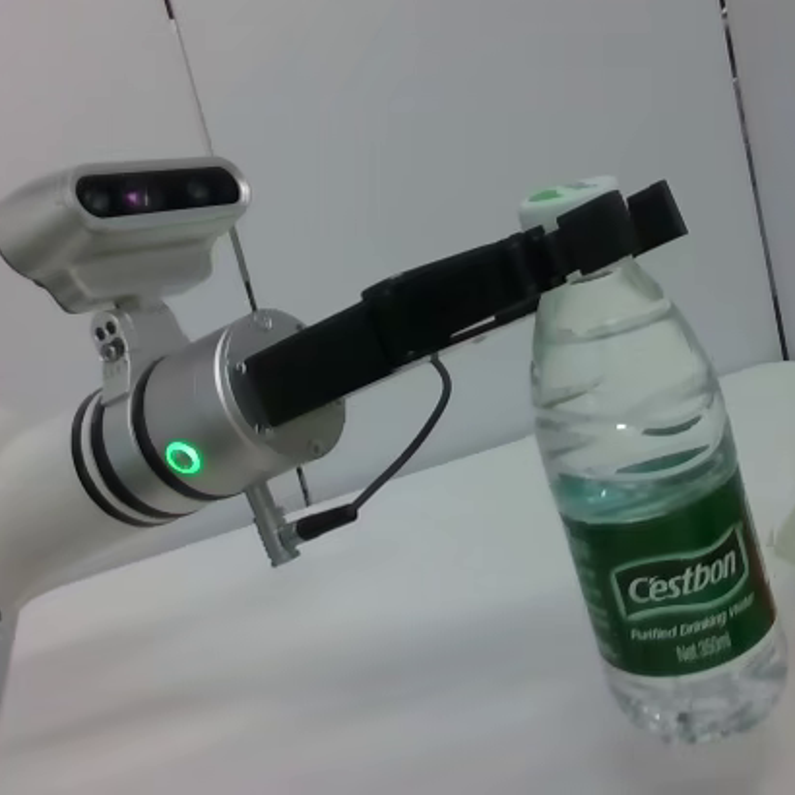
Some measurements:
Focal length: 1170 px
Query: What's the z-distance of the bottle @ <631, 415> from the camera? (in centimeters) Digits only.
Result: 34.8
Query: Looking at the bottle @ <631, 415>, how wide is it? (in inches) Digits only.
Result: 2.2
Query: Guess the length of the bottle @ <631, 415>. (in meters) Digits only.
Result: 0.152
